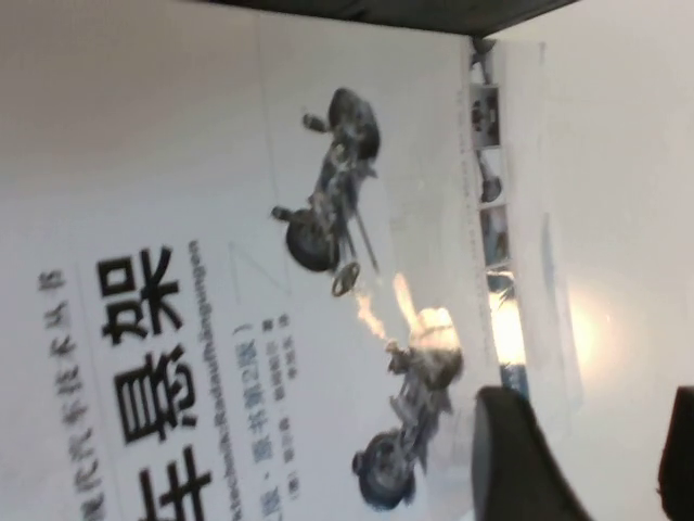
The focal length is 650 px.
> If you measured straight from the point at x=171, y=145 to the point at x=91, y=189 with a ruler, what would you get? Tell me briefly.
Straight-line distance, the point at x=171, y=145 to the point at x=91, y=189: 3.4cm.
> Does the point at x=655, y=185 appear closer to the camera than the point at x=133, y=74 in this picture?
no
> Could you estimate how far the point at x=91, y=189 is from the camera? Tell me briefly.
The camera sees the point at x=91, y=189 at a depth of 21.4cm.
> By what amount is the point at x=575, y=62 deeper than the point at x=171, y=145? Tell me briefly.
The difference in camera distance, the point at x=575, y=62 minus the point at x=171, y=145, is 23.1cm.
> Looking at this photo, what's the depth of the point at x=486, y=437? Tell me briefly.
Measured from the camera, the point at x=486, y=437 is 9.6cm away.
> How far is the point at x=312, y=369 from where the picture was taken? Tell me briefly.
The depth of the point at x=312, y=369 is 26.6cm.
